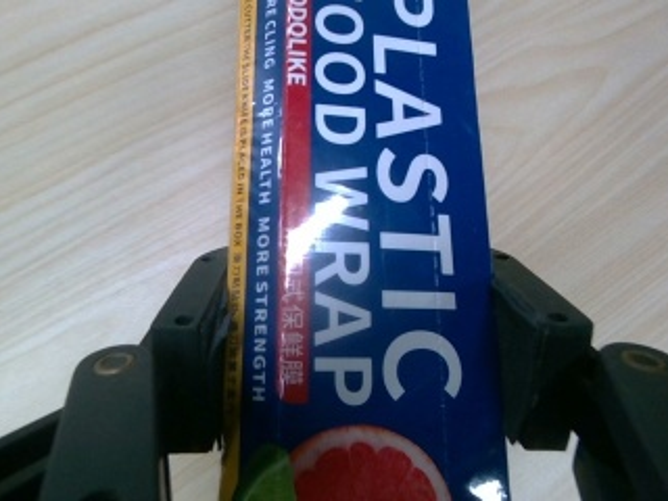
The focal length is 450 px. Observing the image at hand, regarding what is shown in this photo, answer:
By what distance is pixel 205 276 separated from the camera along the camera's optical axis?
0.086m

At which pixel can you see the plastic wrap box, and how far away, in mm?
(366, 209), 90 mm

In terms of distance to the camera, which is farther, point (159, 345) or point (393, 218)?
point (393, 218)

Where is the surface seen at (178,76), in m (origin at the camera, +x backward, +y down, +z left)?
(-0.192, -0.075, 0.067)

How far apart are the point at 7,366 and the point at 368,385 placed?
0.155 m

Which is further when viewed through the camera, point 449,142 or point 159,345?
point 449,142

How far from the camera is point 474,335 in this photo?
0.287 feet

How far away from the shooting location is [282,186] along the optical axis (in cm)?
8.8

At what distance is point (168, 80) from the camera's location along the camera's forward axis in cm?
19.1

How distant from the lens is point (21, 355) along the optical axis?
0.541ft

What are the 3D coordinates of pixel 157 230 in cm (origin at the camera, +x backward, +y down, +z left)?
(-18.0, -0.8, 7.2)

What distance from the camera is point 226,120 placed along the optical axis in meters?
0.192

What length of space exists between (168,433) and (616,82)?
247 millimetres

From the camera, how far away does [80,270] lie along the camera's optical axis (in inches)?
6.81

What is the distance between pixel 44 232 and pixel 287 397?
5.79 inches

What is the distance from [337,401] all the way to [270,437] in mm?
13

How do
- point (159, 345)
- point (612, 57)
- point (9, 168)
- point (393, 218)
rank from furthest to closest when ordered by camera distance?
1. point (612, 57)
2. point (9, 168)
3. point (393, 218)
4. point (159, 345)

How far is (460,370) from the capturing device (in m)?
0.085
